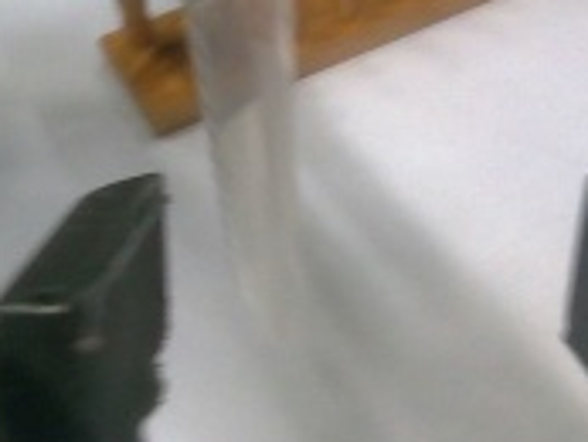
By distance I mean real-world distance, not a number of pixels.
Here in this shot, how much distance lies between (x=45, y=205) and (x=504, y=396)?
191 millimetres

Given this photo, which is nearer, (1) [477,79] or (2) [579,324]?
(2) [579,324]

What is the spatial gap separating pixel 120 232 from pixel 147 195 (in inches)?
0.43

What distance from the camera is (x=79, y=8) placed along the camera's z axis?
1.308ft

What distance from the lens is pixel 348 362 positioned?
246mm

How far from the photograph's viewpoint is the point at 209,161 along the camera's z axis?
12.29 inches

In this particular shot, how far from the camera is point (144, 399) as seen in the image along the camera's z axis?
86mm

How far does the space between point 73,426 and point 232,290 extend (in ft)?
0.646

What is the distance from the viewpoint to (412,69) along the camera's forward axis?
0.343 meters

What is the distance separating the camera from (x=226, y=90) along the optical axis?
0.113 meters

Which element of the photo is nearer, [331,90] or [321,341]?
[321,341]

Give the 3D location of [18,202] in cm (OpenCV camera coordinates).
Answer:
(-11.4, -0.8, 30.5)

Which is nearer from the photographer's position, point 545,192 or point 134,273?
point 134,273

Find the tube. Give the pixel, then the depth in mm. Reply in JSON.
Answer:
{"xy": [246, 103], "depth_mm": 116}

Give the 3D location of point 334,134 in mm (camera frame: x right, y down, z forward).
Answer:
(18, -38, 318)

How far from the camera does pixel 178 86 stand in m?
0.324

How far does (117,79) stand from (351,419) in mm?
206

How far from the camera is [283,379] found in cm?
24.3
